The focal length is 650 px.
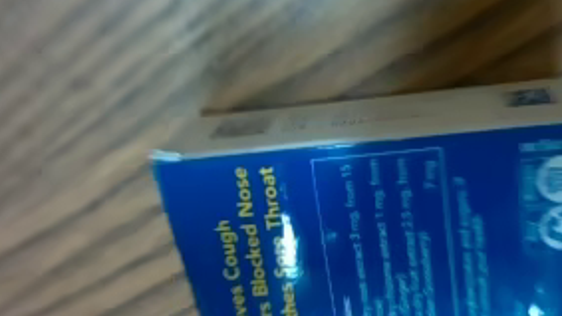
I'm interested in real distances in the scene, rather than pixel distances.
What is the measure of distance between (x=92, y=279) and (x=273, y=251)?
0.219ft

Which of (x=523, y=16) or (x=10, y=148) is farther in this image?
(x=10, y=148)

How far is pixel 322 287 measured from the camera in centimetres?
12.5

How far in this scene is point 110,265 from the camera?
0.559 ft

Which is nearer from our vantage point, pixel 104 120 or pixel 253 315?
pixel 253 315

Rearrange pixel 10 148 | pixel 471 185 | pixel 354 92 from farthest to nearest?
pixel 10 148, pixel 354 92, pixel 471 185

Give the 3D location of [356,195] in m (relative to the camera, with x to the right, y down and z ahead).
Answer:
(0.014, 0.007, 0.118)

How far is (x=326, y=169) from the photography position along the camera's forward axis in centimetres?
11.8

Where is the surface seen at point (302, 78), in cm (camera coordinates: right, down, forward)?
(0.5, -1.7, 14.3)

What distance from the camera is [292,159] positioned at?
119mm

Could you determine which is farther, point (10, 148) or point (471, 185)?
point (10, 148)

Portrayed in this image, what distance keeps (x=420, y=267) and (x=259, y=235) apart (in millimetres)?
31

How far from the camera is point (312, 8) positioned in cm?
13.7

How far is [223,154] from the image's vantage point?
0.401ft

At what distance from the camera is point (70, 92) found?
0.155m

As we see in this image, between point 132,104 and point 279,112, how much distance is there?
34 millimetres

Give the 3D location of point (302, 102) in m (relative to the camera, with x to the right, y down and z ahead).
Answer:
(0.005, -0.012, 0.145)

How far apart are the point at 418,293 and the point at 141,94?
0.075 m

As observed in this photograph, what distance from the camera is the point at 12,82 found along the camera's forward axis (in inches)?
6.15

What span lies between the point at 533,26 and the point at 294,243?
0.218ft

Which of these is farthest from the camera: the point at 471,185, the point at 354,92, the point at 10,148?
the point at 10,148

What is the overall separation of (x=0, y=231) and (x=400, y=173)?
10.5 centimetres

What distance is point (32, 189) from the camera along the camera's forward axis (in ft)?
0.544
